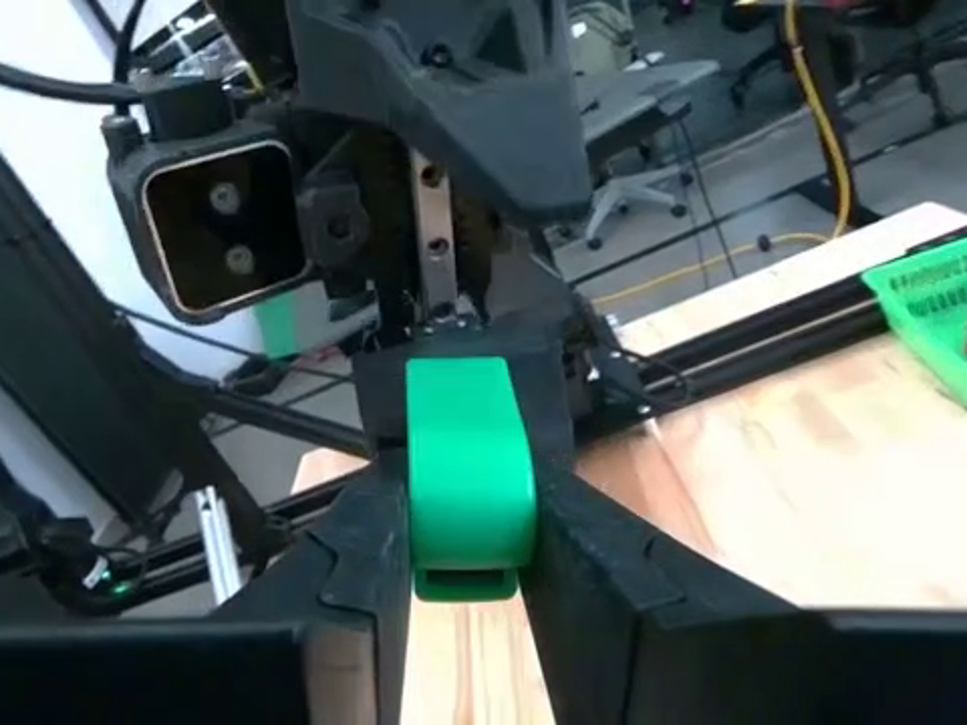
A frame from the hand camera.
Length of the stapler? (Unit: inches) 1.5
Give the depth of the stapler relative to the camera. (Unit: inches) 3.5
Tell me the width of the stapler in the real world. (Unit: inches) 0.7
